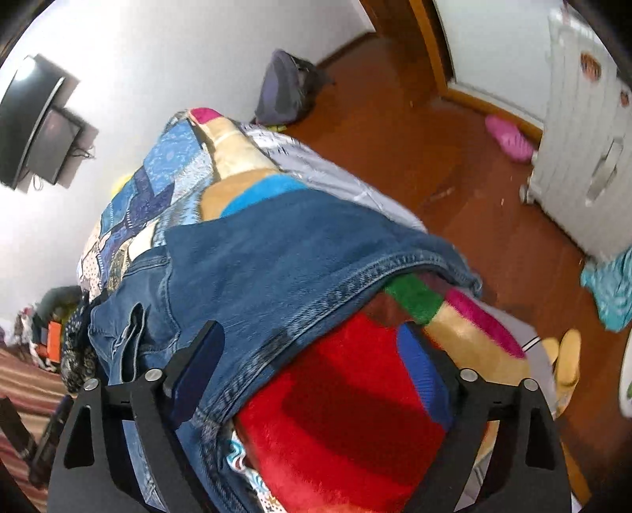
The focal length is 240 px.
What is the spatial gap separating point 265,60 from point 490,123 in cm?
131.4

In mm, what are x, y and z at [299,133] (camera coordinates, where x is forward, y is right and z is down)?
(1160, -47, -678)

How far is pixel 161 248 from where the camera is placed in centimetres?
26.3

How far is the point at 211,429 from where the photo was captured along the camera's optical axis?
12.4 cm

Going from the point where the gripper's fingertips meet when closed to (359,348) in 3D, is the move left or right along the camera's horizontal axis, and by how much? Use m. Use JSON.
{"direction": "right", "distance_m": 0.027}

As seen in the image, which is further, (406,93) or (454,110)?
(406,93)

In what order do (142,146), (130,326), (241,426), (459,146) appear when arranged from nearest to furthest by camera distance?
(241,426), (130,326), (459,146), (142,146)

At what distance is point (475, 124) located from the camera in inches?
26.60

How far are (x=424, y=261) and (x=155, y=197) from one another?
0.673 metres

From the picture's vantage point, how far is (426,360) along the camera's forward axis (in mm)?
76

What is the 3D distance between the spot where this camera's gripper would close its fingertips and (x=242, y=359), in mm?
46

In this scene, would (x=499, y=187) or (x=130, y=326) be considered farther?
(x=499, y=187)

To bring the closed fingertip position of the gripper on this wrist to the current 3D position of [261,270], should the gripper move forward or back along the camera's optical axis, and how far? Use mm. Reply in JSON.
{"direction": "forward", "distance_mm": 49}

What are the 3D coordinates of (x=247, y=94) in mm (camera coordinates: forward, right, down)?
(1240, -383, -1055)

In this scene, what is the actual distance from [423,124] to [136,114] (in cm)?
146.8

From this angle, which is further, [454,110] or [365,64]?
[365,64]

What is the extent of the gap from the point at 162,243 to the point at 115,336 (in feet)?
0.733

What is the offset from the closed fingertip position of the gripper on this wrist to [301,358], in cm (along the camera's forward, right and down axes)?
(0.2, -0.5, 1.9)

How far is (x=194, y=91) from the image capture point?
3.410 ft

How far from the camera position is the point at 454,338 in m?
0.118

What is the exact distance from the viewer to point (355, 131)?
0.977m

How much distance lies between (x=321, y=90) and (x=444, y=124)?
0.828 metres

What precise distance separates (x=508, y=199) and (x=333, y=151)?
2.431 ft

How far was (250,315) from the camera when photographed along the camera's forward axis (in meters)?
0.155

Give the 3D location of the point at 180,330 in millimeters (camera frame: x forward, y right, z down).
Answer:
(184, -111, 59)

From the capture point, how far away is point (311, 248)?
0.589ft

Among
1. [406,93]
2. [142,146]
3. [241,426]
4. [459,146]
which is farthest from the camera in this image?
[142,146]
